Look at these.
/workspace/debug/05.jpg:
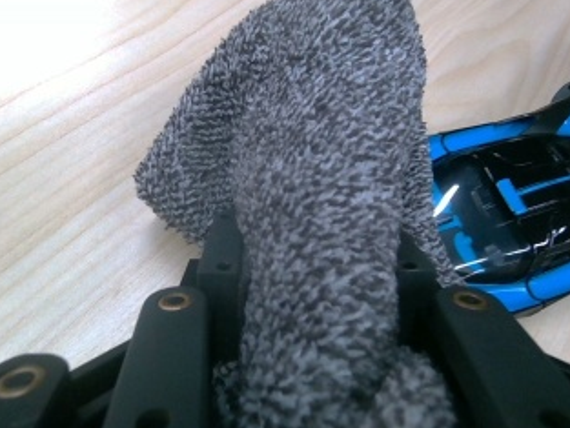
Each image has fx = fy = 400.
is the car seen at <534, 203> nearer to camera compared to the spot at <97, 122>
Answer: Yes.
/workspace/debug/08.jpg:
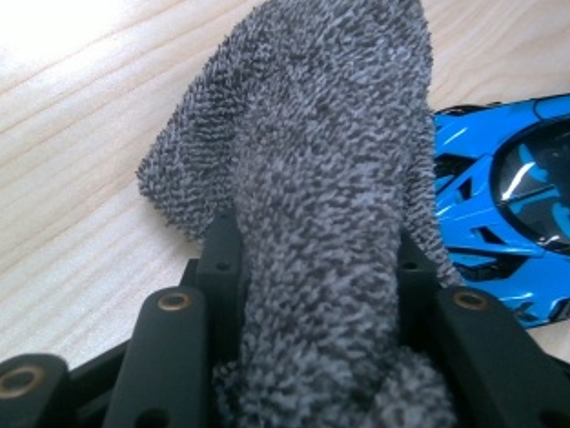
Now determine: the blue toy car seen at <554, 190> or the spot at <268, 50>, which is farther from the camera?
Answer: The blue toy car seen at <554, 190>.
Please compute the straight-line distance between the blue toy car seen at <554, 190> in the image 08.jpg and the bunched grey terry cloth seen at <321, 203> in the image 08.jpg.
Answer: 8.6 centimeters.
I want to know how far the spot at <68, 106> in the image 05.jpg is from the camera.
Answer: 14.4 centimeters.
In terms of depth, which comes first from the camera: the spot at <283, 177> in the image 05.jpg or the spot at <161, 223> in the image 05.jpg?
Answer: The spot at <283, 177> in the image 05.jpg.
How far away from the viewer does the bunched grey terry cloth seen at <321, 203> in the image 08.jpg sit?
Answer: 6.7 centimeters.
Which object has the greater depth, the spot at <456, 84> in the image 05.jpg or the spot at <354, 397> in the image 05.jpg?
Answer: The spot at <456, 84> in the image 05.jpg.
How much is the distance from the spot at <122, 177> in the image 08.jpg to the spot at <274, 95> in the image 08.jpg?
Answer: 6.4 centimeters.
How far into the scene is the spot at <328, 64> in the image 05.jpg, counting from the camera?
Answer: 7.8 centimeters.
